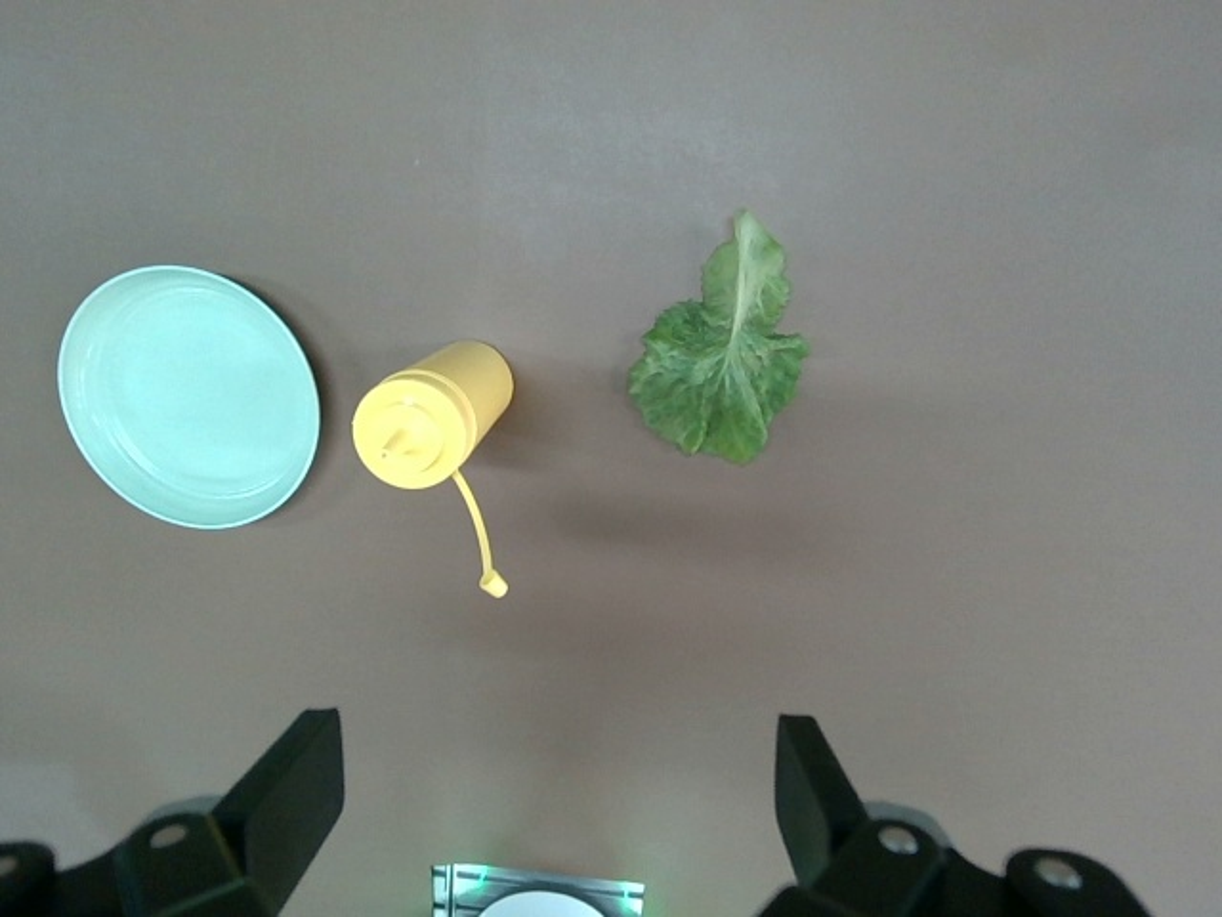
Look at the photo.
Would a robot be mistaken if it reported that the yellow squeeze bottle seen at <422, 421> appears left of the leaf in the camera image?
1) yes
2) no
2
Would pulling the leaf toward the yellow squeeze bottle seen at <422, 421> mean dragging it to the left in the image?
1) no
2) yes
2
If the camera rolled a half turn around its lens axis, which side of the image would the mint-green plate seen at <188, 392> be on, right or left?
1) right
2) left
1
